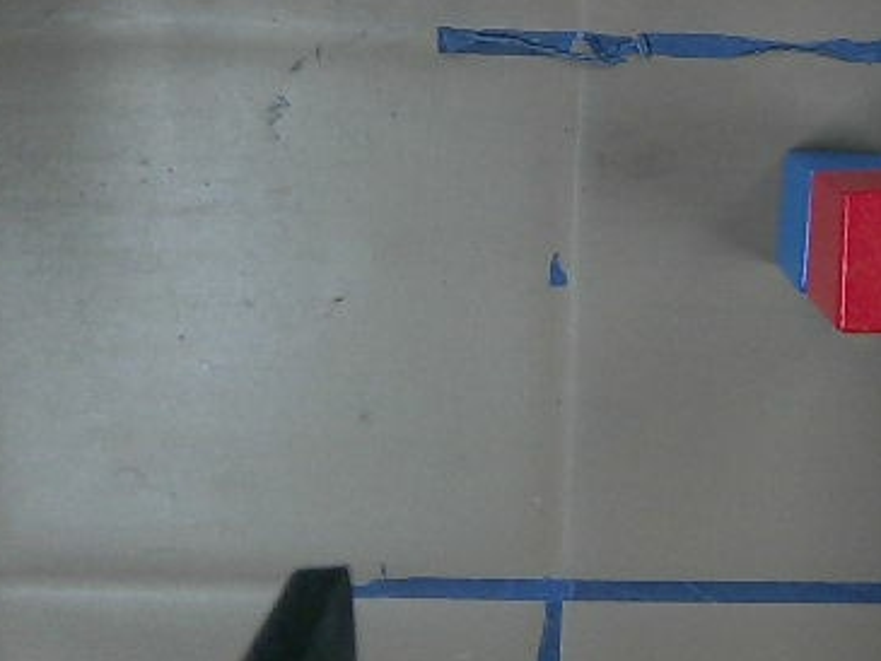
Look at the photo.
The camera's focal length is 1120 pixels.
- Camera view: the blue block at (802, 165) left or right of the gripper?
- right
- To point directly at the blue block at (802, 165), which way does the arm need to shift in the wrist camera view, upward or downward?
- up
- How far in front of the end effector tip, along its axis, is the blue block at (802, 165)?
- 281 mm
